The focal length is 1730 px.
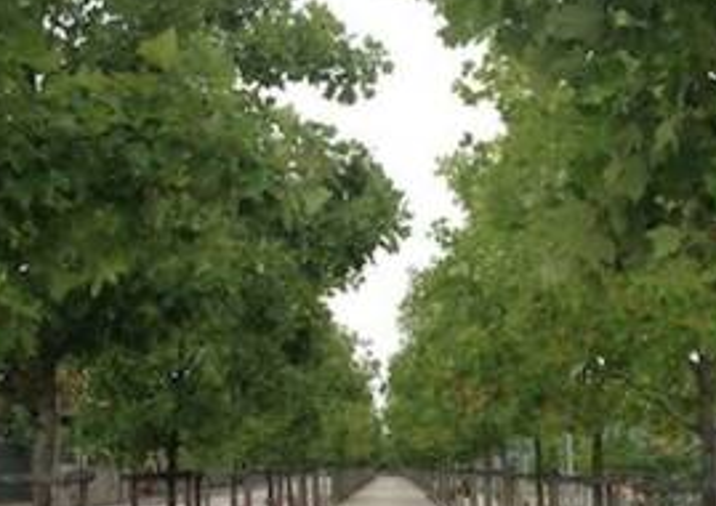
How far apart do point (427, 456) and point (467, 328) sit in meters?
45.5

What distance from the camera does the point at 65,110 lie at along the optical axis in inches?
217

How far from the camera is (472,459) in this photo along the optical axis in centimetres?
4439

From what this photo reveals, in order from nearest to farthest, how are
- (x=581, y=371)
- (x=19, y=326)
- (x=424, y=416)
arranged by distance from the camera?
(x=19, y=326)
(x=581, y=371)
(x=424, y=416)

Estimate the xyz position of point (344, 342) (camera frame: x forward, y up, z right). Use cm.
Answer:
(4263, -221, -33)

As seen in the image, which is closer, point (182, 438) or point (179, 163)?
point (179, 163)

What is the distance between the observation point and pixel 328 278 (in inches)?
669

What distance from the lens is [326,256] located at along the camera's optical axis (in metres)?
16.5

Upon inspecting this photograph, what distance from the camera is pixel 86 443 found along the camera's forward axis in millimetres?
19461

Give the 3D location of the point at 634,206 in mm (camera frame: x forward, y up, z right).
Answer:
(5014, 136, 806)

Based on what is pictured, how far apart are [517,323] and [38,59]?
9.05 meters

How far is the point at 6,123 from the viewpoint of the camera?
534cm

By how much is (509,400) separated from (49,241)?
13.6 m

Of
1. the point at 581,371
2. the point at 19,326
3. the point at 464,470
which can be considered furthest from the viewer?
the point at 464,470

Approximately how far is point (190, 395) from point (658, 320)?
710cm

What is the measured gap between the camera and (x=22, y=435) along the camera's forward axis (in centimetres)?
1557

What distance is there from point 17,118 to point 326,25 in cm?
1033

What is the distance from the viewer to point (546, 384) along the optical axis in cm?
1644

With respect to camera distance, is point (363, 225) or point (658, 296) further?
point (363, 225)

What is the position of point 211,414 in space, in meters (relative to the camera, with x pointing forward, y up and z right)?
(18.43, -1.72, -1.56)

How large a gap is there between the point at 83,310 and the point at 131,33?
2.01 m

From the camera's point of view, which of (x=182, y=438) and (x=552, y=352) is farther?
(x=182, y=438)

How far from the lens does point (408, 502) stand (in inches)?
3096
